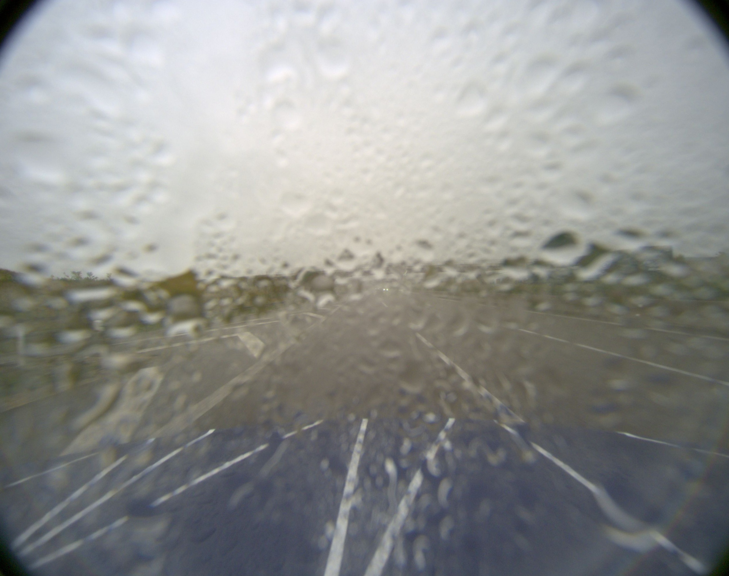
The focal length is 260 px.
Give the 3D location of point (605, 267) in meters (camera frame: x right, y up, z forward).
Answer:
(21.54, 2.10, 23.02)

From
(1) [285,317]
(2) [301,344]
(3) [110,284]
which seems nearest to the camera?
(2) [301,344]

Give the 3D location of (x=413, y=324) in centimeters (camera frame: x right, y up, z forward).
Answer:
(205, -144, 1098)

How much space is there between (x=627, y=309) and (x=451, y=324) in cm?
655

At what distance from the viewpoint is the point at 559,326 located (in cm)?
944

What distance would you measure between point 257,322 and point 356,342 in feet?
28.2

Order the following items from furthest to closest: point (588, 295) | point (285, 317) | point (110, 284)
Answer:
point (110, 284)
point (285, 317)
point (588, 295)

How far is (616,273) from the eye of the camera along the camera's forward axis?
22.1 meters

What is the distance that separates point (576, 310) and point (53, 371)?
18644 millimetres

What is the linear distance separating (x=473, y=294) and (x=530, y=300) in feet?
27.9

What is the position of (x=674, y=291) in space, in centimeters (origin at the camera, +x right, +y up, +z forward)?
(1058, -3, 877)

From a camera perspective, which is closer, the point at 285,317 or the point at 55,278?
the point at 285,317

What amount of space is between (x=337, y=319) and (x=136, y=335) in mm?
11873

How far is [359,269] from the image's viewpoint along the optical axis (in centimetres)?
7055

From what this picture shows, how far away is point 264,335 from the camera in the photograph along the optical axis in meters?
9.85

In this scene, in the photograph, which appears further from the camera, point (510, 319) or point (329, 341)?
point (510, 319)

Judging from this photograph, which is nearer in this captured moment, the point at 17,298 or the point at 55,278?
the point at 17,298

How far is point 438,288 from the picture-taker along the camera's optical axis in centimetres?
3709

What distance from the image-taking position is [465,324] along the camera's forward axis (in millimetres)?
10647

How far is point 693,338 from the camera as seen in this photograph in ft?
22.6

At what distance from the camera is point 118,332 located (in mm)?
16713

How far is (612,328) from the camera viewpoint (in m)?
8.56

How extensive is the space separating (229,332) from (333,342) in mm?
5837
